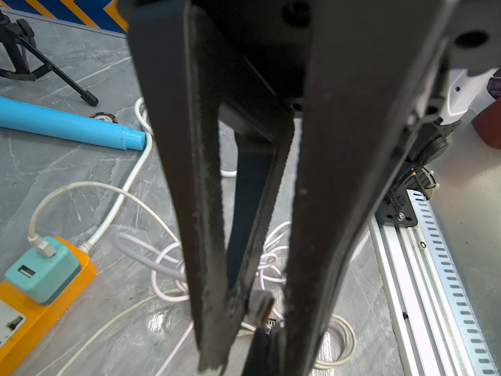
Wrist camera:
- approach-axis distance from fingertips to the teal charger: 4.1 inches
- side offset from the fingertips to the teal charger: 7.2 inches to the left
